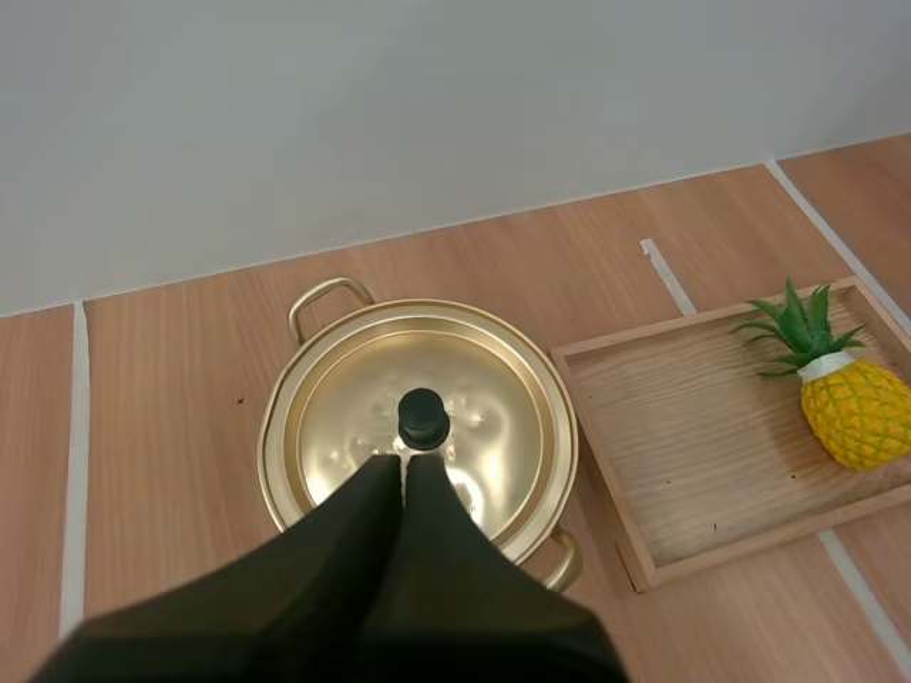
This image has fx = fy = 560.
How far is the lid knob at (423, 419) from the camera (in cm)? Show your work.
Real size ~ 2.7 cm
Edge pixels: (397, 419), (449, 419)
Size in pixels = 449 - 397 = 52 px
Distance from the camera = focal length * real size / size in pixels = 560 * 2.7 / 52 = 29.1 cm
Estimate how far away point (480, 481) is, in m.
0.285
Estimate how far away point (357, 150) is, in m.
0.378
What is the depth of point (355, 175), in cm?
39.6
